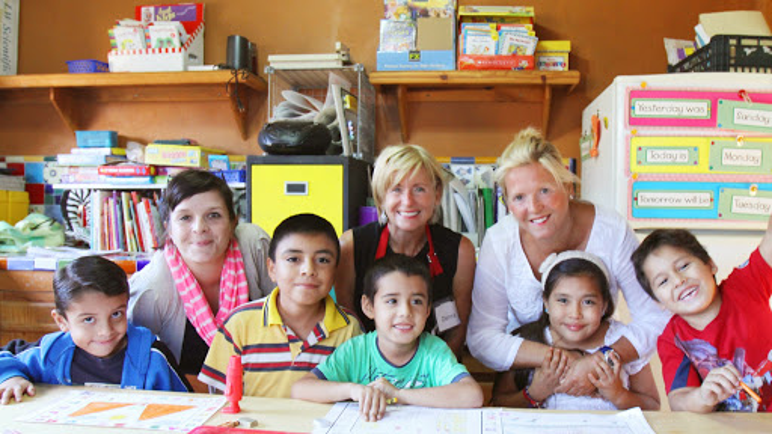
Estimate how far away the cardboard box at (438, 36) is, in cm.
261.9
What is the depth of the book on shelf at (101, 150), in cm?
286.6
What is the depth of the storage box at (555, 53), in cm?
270.5
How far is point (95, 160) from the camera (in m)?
2.844
